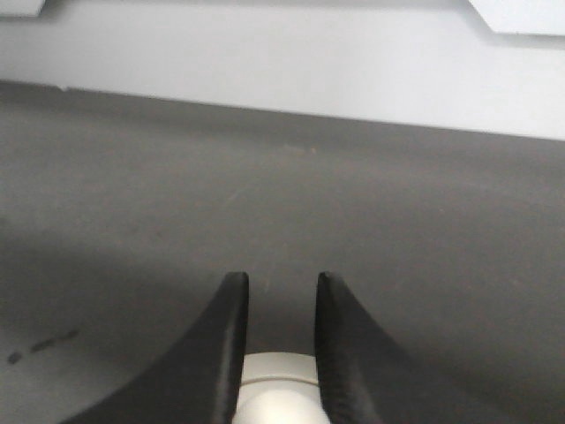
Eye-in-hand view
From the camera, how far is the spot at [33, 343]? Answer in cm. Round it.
25
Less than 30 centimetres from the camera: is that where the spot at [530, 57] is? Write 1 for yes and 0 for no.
0
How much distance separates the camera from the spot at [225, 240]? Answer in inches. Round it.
14
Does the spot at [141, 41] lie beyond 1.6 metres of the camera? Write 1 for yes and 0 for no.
0
